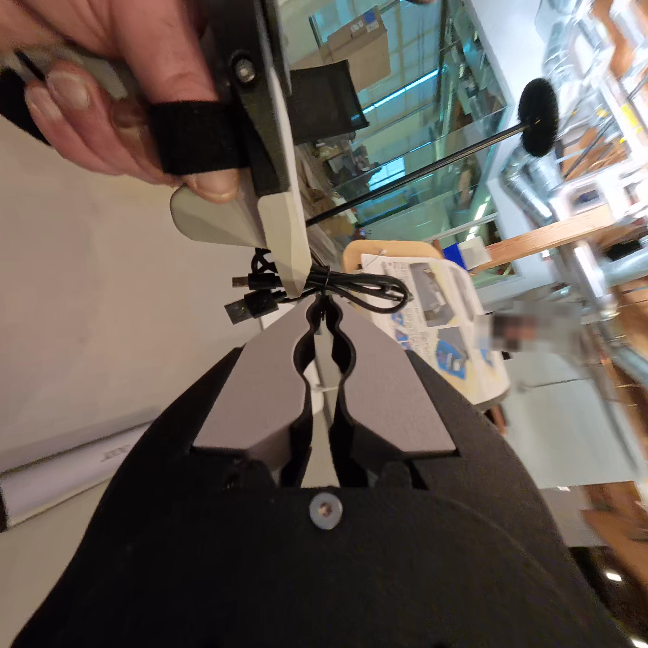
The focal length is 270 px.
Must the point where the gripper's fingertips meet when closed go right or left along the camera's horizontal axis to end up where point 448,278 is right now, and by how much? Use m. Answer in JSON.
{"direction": "right", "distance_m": 0.246}

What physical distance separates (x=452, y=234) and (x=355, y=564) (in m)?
4.552

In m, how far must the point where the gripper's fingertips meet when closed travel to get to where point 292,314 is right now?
0.042

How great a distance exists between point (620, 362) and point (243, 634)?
407.4 cm

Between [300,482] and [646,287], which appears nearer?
[300,482]

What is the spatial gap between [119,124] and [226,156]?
0.168 ft

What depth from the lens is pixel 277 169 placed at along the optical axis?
0.344 ft

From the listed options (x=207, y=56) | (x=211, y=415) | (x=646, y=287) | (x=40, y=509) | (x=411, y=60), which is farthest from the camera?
(x=411, y=60)

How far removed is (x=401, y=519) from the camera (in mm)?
49

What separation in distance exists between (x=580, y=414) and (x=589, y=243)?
8.189 feet

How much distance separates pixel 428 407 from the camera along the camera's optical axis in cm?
7.4

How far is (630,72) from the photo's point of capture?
217.9 cm

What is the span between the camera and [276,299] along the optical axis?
15.4 centimetres

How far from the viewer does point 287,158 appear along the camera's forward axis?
0.110 meters

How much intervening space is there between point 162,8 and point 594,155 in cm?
449.4

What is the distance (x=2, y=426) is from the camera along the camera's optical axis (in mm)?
157

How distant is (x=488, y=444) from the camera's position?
0.214 feet

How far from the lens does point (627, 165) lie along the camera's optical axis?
2089 millimetres

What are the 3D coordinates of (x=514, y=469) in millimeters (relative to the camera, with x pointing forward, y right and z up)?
(60, 42, -32)

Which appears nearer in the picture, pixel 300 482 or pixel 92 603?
pixel 92 603

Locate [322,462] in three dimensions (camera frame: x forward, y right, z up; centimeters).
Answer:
(50.4, -0.2, -25.7)

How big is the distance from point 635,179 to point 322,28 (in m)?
4.528

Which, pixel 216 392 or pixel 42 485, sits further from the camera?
pixel 42 485

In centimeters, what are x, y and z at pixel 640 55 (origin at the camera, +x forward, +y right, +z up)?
(207.4, 241.4, 204.8)

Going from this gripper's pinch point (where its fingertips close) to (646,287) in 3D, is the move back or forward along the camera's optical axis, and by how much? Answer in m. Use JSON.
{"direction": "forward", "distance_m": 2.688}

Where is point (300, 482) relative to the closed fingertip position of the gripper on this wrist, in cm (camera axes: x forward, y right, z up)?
(26.6, -3.6, -25.8)

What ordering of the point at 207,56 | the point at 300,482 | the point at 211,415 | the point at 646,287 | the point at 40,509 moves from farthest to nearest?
1. the point at 646,287
2. the point at 300,482
3. the point at 40,509
4. the point at 207,56
5. the point at 211,415
